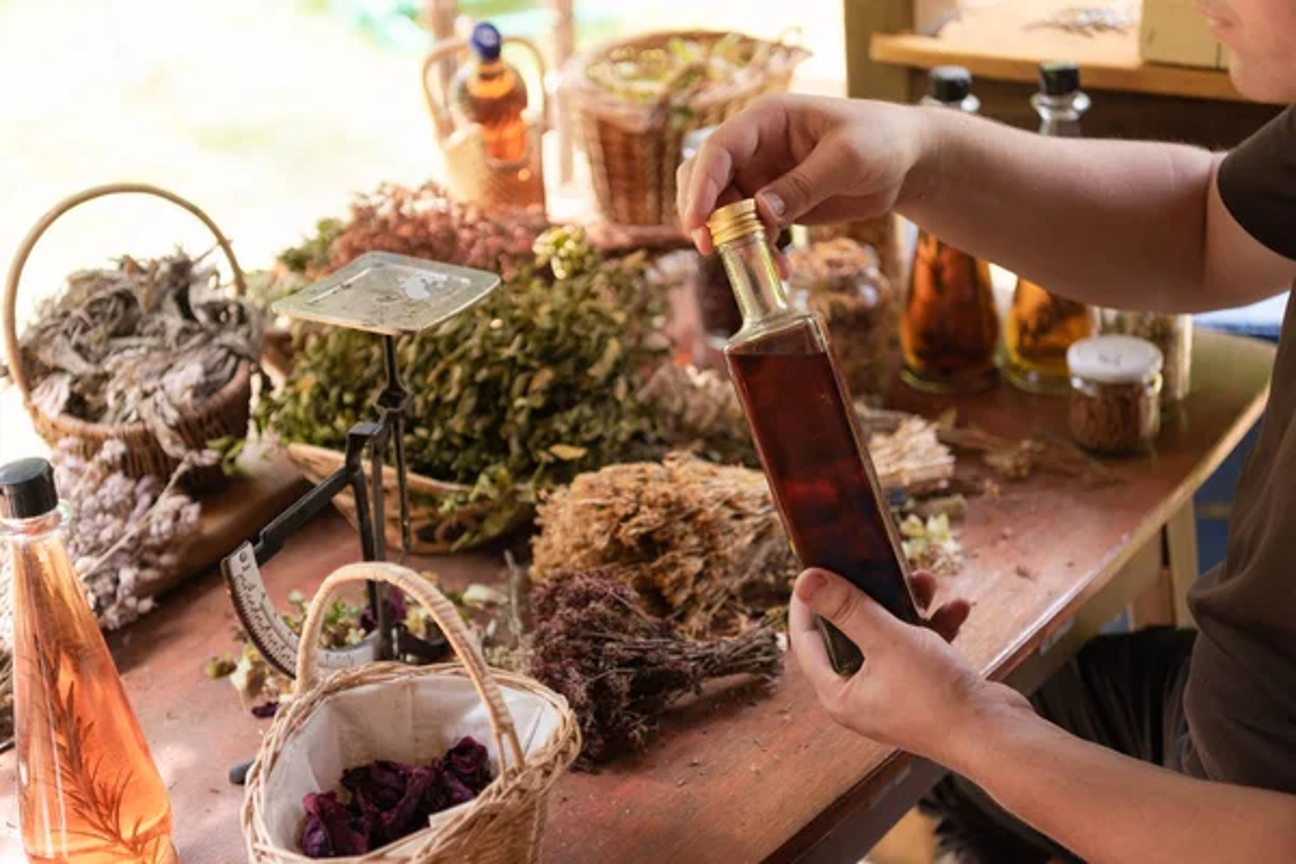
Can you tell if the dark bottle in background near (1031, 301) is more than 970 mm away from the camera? yes
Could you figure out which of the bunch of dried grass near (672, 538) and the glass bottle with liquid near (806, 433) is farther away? the bunch of dried grass
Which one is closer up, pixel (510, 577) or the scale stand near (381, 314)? the scale stand near (381, 314)
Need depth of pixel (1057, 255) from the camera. 160.8 cm
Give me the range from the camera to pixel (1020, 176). 157.5 cm
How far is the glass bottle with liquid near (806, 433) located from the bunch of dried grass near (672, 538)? 28.7 cm
